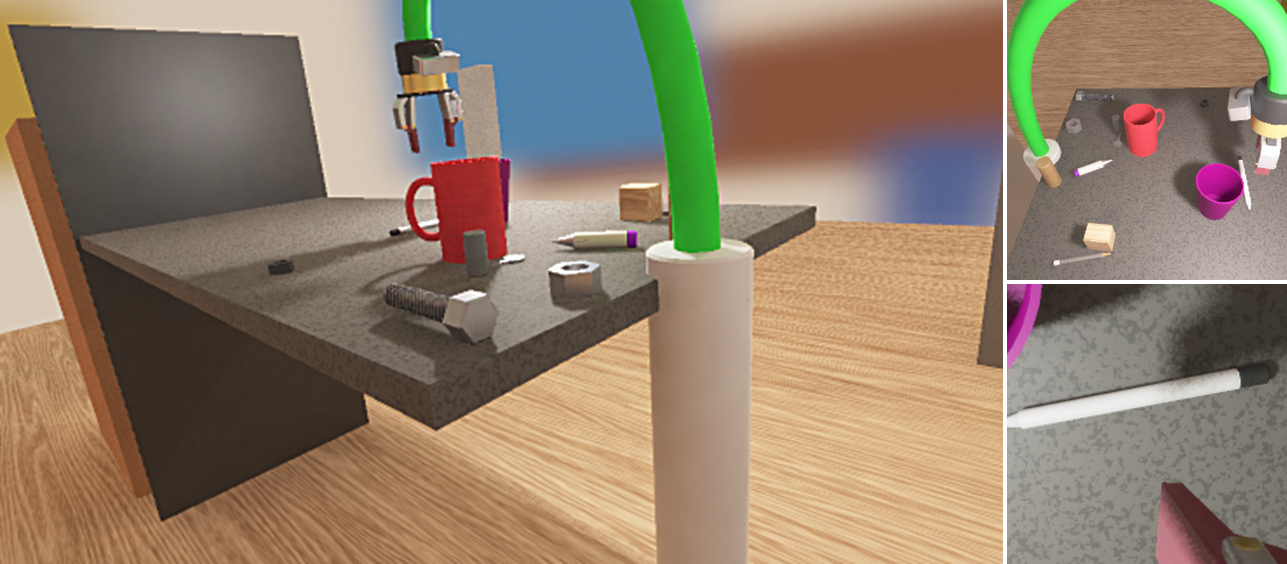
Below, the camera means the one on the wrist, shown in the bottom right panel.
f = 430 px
### Q: distance between the pen @ (1138,396) and the surface at (1279,316)?
7.8 cm

### Using depth, how far is the surface at (1181,354) from the surface at (1276,329)?
4.7 cm

### From this vantage point, how far off is the surface at (1284,340)?
23.8 cm

### How far does the pen @ (1138,396) lie from the point of view of this shot?
22.4 cm

### Is the separation between the surface at (1276,329) and the camera under 20 cm?
no

### From the viewpoint of this shot, is the surface at (1279,397) under 59 cm away?
yes

